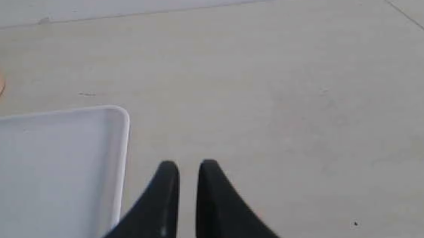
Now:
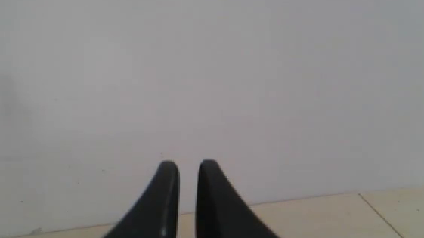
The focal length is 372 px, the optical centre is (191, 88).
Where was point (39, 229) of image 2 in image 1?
[46, 17]
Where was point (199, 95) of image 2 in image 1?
out of view
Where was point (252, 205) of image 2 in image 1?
[260, 0]
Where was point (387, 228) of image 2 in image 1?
[398, 13]
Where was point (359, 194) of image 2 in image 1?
out of view
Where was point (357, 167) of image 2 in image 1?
out of view
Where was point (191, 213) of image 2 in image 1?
[197, 8]
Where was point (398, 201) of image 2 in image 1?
out of view
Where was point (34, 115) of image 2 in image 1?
out of view
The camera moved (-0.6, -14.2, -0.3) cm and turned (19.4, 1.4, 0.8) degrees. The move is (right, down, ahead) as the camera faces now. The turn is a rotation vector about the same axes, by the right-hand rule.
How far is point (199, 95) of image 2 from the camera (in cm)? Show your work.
Match in image 1: out of view, so can't triangulate
Depth by eye ≈ 60.5 cm
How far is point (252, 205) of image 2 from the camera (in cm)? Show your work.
Match in image 1: (260, 0)
Lens distortion: small
Without the rotation = (260, 0) rotated by (-19.4, -1.4, -0.8) degrees = (249, 127)
Disparity in y = 127 − 205 = -78 px
Pixels from centre = 127 − 88 = 39 px
Depth = (focal length × move down − pixels from centre × move ahead) / disparity = (372 × (-14.2) − 39 × (-0.3)) / (-78) = (-5282.4 − (-11.7)) / (-78) = -5270.7 / (-78) = 67.6 cm
